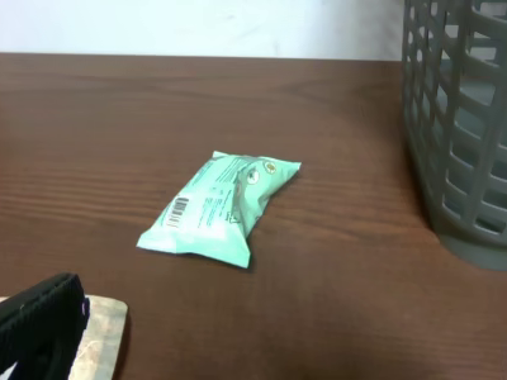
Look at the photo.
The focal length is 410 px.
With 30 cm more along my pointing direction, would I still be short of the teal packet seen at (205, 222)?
no
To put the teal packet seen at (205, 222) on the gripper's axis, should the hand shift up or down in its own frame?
down
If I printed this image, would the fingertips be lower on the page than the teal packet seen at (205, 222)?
yes
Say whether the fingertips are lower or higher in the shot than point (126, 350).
higher
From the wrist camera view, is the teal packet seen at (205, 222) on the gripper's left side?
yes
